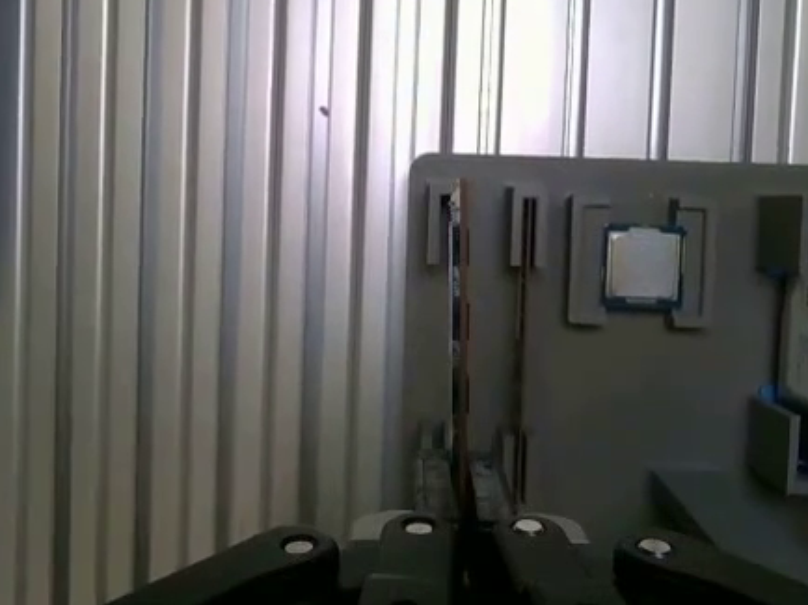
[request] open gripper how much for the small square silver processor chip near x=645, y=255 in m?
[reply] 0.035 m
